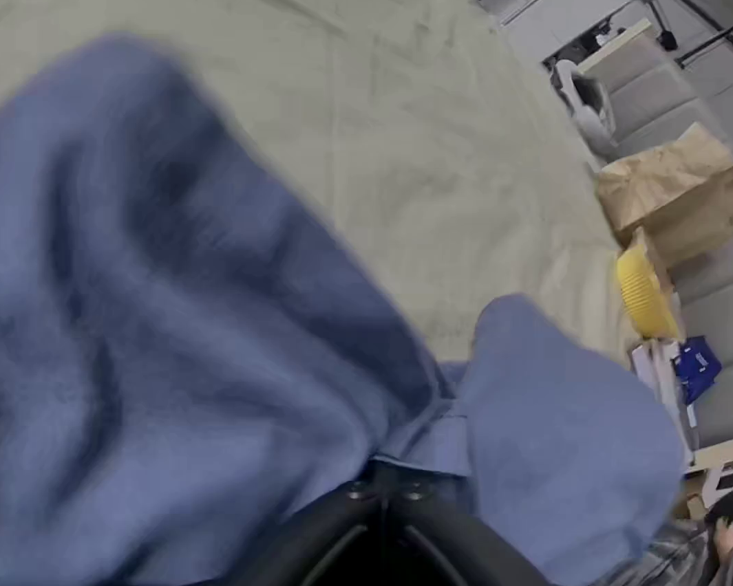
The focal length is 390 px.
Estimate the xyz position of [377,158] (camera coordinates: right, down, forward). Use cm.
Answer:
(0.5, -7.1, 19.7)

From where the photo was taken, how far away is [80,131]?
0.292 feet

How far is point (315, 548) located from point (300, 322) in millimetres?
73

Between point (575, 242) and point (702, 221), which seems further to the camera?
point (702, 221)

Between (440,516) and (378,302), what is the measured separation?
0.083 meters

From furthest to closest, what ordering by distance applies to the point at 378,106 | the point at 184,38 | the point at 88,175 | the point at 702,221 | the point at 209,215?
the point at 702,221 → the point at 378,106 → the point at 184,38 → the point at 209,215 → the point at 88,175

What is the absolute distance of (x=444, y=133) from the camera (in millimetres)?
267

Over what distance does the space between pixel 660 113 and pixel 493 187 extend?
911mm

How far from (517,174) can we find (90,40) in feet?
1.129

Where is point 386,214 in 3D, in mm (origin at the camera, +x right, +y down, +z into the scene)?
(9, -37, 184)

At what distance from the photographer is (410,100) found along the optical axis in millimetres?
254

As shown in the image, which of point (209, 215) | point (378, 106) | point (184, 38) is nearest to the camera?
point (209, 215)

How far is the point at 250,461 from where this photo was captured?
0.305ft

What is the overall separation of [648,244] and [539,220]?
11.88 inches

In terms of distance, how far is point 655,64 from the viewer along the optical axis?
0.781m

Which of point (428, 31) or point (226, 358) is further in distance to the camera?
point (428, 31)

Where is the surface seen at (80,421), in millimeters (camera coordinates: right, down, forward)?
(-69, 30, 74)

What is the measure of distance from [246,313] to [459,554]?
8.6 centimetres

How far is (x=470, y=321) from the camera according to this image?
0.196 metres

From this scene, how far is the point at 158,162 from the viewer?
108 mm

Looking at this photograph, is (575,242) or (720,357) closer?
(575,242)

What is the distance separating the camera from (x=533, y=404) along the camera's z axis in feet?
0.481

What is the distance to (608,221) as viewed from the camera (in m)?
0.583
